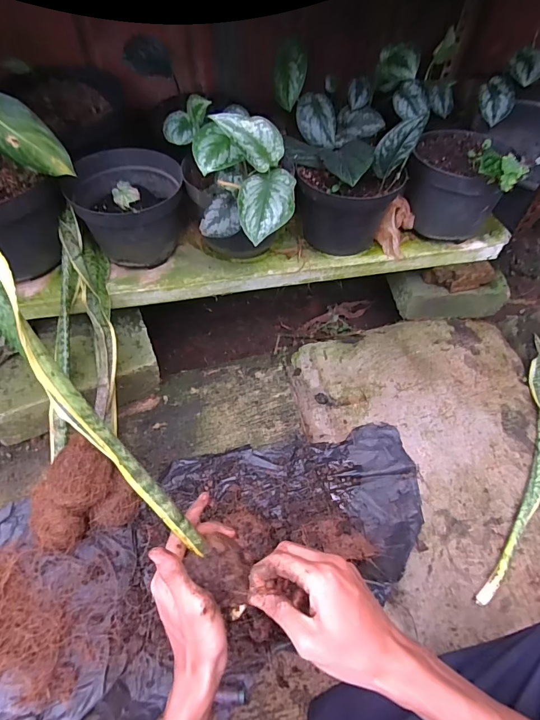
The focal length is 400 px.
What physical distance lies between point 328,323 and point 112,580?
2.180 feet

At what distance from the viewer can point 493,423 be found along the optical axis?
0.704 m

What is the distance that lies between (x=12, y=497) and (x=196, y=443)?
0.280m

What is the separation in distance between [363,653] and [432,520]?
13.98 inches

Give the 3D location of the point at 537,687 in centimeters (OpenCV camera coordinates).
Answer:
(21.6, 26.5, 32.3)

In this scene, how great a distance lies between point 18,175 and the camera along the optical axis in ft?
1.953

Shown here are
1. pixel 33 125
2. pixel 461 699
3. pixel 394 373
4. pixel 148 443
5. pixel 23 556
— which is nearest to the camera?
pixel 461 699

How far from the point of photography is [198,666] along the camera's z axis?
314 mm

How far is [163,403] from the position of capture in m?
0.701

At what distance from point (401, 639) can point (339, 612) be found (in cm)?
5.6

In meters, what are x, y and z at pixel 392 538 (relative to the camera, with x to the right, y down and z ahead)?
(0.175, 0.255, 0.571)

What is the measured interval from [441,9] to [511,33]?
9.42 inches

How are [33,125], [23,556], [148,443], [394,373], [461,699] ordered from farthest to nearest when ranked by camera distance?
[394,373]
[148,443]
[23,556]
[33,125]
[461,699]

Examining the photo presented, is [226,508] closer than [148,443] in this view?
Yes

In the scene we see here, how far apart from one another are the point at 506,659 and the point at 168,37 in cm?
108.7

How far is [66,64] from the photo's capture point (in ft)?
2.512

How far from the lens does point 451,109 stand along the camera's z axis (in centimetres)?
76.7

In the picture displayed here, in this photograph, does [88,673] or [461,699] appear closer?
[461,699]

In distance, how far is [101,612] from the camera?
515 mm

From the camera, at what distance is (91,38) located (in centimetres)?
77.1

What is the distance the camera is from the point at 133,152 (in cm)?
64.8

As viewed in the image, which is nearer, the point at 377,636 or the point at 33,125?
the point at 377,636

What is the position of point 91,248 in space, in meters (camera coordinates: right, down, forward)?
(-0.287, -0.178, 0.641)
